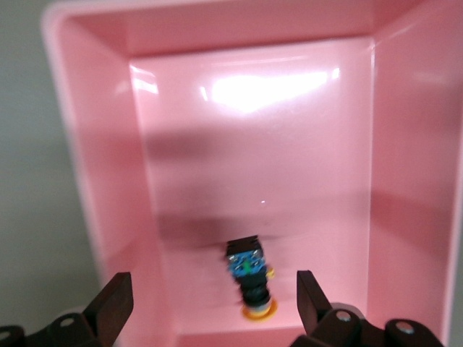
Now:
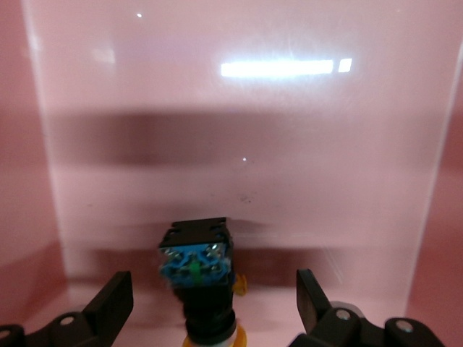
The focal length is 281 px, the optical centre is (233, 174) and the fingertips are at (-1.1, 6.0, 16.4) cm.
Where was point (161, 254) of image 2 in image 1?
[227, 259]
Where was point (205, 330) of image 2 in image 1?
[254, 299]
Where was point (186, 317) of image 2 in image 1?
[242, 292]
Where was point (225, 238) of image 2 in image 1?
[260, 246]
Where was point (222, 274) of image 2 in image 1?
[261, 266]
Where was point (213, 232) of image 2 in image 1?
[252, 244]
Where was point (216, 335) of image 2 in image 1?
[260, 301]
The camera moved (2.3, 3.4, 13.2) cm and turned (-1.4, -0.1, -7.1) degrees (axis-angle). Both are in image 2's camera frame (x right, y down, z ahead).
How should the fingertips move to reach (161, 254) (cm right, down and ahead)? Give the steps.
Same point in image 1: (227, 259)
Lens distortion: small
With the camera's turn undone = (227, 259) rotated by (1.4, 0.1, 7.1) degrees = (218, 250)
Parallax in x = 218 − 161 = 57 px
Pixels from centre = 218 − 233 = -15 px
Depth = (focal length × move right − pixels from centre × move ahead) / parallax = (281 × 2.3 − (-15) × 13.2) / 57 = (646.3 − (-198)) / 57 = 844.3 / 57 = 14.8 cm
Right of the camera = (x − centre x) × depth / focal length = (161 − 233) × 14.8 / 281 = -3.8 cm
Down from the camera = (y − centre y) × depth / focal length = (254 − 174) × 14.8 / 281 = 4.2 cm
Offset = (right, down, depth) − fingertips = (-3.8, 4.2, 14.8) − (-1.1, 6.0, 16.4) = (-2.7, -1.8, -1.6) cm
Between the fingers? no
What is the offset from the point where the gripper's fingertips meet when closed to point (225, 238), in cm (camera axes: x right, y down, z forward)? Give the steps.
Same point in image 1: (260, 246)
Lens distortion: small
With the camera's turn undone = (260, 246) rotated by (1.4, 0.1, 7.1) degrees = (252, 242)
Parallax in x = 252 − 225 = 27 px
Pixels from centre = 252 − 233 = 19 px
Depth = (focal length × move right − pixels from centre × move ahead) / parallax = (281 × 2.3 − 19 × 13.2) / 27 = (646.3 − 250.8) / 27 = 395.5 / 27 = 14.6 cm
Right of the camera = (x − centre x) × depth / focal length = (225 − 233) × 14.6 / 281 = -0.4 cm
Down from the camera = (y − centre y) × depth / focal length = (238 − 174) × 14.6 / 281 = 3.3 cm
Offset = (right, down, depth) − fingertips = (-0.4, 3.3, 14.6) − (-1.1, 6.0, 16.4) = (0.7, -2.7, -1.8) cm
Between the fingers? no
